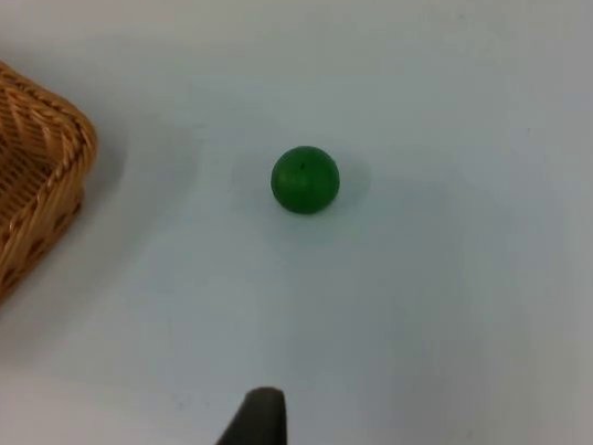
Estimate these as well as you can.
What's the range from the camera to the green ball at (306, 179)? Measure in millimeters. 423 mm
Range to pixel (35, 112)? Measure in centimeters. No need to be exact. 43 cm
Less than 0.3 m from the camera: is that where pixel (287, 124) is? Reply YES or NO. NO
